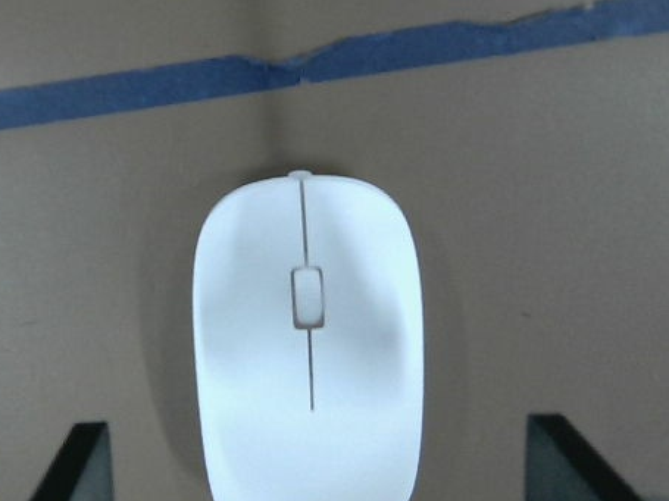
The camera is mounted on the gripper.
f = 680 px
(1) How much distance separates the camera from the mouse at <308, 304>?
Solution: 17.4 cm.
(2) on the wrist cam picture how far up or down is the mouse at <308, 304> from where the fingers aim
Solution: Roughly 2.7 cm up.
